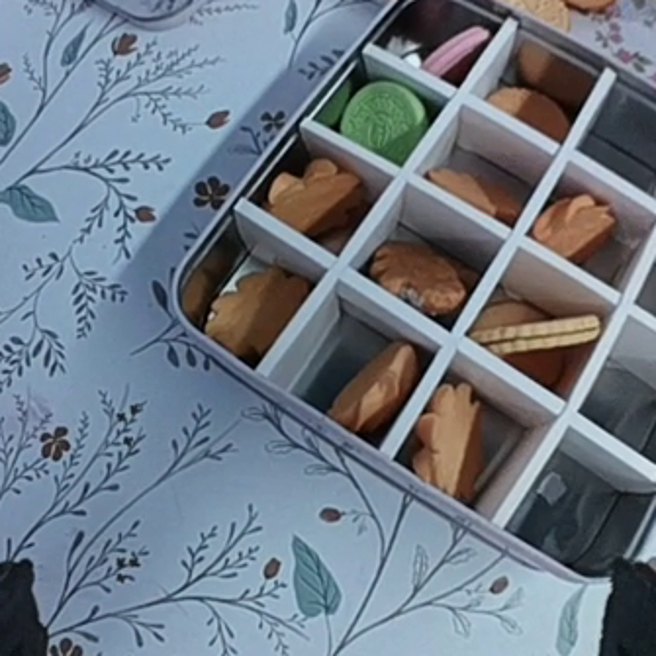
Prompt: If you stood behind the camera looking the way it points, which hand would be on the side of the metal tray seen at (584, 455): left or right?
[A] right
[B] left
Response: A

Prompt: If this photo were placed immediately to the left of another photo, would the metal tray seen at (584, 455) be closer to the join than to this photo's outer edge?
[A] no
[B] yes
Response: B

